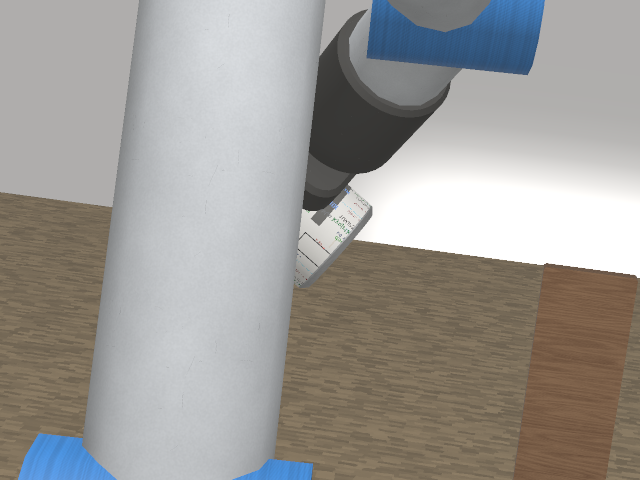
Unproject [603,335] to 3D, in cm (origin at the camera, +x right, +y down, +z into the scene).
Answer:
(52.3, 17.6, 263.4)

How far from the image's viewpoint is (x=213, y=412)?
0.426m

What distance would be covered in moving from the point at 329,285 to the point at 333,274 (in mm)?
126

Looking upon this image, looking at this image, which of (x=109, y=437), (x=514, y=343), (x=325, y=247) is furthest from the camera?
(x=514, y=343)

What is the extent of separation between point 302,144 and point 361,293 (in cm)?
391.4

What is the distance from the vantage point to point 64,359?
3561mm

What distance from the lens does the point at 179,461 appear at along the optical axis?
421mm

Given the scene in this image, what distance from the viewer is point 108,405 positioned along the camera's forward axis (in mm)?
430

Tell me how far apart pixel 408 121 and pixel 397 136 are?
1.9 centimetres

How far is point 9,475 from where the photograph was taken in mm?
2893

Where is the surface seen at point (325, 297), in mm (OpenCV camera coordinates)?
(16, 173, 4285)

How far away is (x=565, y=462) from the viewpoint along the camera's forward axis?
106.48 inches

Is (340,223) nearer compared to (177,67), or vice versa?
(177,67)

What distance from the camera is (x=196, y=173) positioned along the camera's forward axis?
1.418 ft

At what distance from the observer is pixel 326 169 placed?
0.858 m

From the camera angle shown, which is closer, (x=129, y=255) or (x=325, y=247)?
(x=129, y=255)

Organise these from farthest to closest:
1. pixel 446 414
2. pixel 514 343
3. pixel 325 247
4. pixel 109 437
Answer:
pixel 514 343, pixel 446 414, pixel 325 247, pixel 109 437

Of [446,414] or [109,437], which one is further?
[446,414]

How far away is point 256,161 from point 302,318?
11.940ft

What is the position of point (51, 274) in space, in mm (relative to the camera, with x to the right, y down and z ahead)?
(-796, 102, 4235)

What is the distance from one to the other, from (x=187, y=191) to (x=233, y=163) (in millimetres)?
16

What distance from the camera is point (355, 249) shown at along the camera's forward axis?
4.852 m

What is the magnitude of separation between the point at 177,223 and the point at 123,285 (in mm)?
26
